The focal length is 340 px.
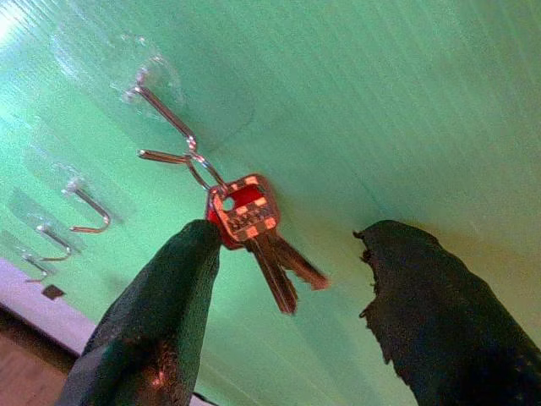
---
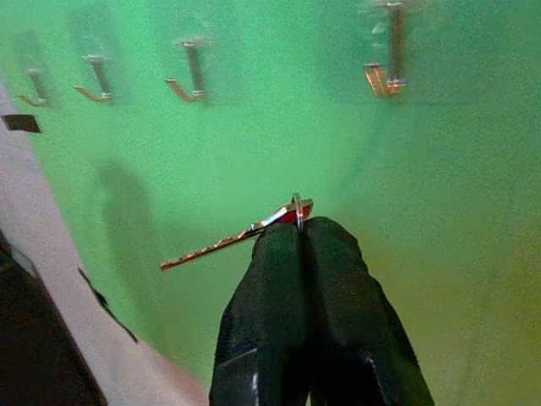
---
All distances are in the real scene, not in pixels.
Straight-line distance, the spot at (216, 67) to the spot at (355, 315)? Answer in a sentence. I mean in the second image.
I'd say 11 cm.
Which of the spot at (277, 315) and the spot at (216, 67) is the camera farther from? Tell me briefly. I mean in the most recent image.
The spot at (216, 67).
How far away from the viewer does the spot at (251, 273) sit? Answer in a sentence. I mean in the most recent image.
I'd estimate 7 cm.
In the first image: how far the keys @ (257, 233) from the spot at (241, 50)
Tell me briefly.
Estimated: 5 cm.
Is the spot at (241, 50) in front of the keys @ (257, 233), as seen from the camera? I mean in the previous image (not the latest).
yes
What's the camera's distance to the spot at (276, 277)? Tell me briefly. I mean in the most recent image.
Roughly 7 cm from the viewpoint.
